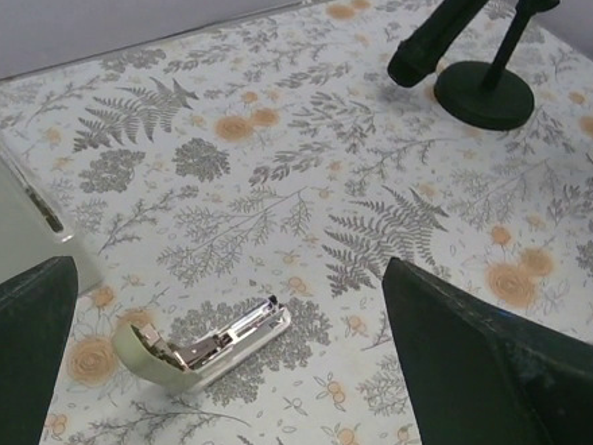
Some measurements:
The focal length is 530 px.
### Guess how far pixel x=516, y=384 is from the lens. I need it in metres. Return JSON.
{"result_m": 0.086}

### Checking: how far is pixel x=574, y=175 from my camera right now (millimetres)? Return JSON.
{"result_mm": 599}

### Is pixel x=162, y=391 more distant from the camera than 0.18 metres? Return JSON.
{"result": true}

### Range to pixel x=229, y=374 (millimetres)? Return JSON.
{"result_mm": 407}

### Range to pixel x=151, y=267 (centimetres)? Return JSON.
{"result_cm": 45.3}

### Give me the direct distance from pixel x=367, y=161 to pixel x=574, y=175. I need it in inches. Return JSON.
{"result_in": 8.9}

